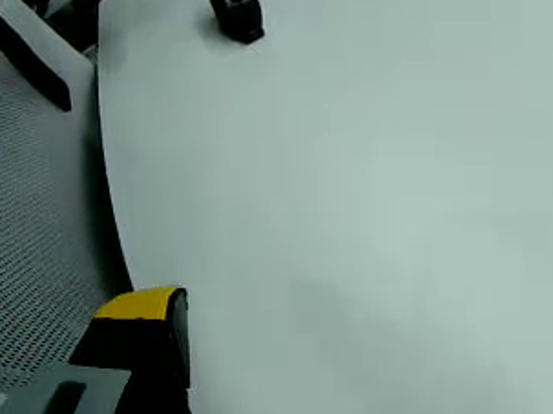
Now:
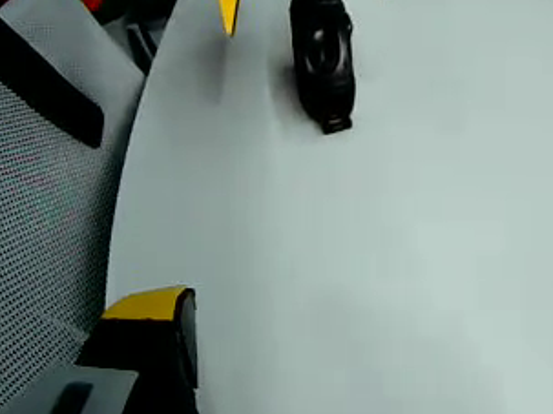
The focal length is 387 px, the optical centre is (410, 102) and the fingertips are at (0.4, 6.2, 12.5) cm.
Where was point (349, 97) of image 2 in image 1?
[258, 14]
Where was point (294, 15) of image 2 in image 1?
out of view
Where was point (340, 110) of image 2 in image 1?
[254, 24]
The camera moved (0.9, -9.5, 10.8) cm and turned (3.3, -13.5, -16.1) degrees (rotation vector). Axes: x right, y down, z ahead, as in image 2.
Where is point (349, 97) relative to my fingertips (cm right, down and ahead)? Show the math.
Match in image 1: (258, 14)
Lens distortion: too large to triangulate
Estimated depth ≈ 29.1 cm
Right of the camera = (x - centre x) × depth / focal length = (349 - 410) × 29.1 / 387 = -4.6 cm
Down from the camera = (y - centre y) × depth / focal length = (97 - 102) × 29.1 / 387 = -0.4 cm
Offset = (right, down, depth) - fingertips = (-4.6, -0.4, 29.1) - (0.4, 6.2, 12.5) = (-5.0, -6.6, 16.6) cm
Would closing now pinch that exact spot? no
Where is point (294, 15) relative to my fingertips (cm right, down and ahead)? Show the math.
Match in image 1: out of view, so can't triangulate
Estimated depth ≈ 30.2 cm
Right of the camera ≈ -9.5 cm
Down from the camera ≈ -7.1 cm
Offset = (right, down, depth) - fingertips = (-9.5, -7.1, 30.2) - (0.4, 6.2, 12.5) = (-9.9, -13.3, 17.7) cm
Would closing now pinch that exact spot? no
